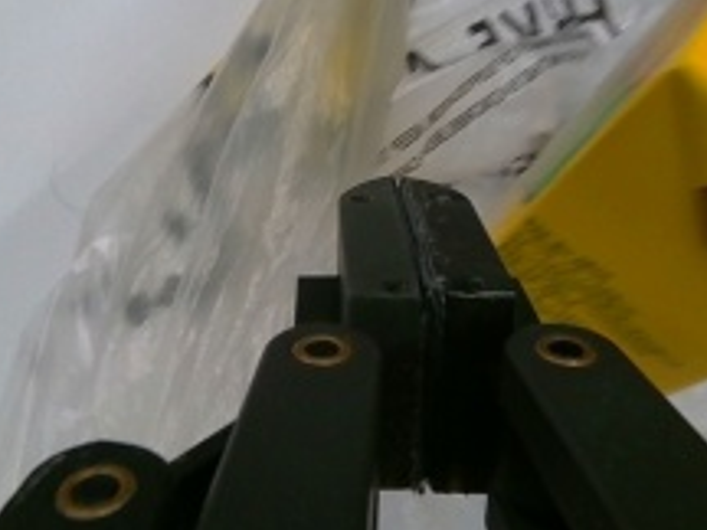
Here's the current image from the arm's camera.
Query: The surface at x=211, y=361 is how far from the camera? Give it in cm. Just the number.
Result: 15.8
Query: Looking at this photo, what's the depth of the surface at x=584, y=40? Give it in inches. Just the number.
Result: 7.6
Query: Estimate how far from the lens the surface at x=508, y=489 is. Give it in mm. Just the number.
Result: 78
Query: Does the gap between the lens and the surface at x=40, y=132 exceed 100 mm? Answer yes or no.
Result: Yes
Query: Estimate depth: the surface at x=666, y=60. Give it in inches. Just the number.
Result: 3.4
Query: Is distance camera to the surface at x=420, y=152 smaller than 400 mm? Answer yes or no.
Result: Yes
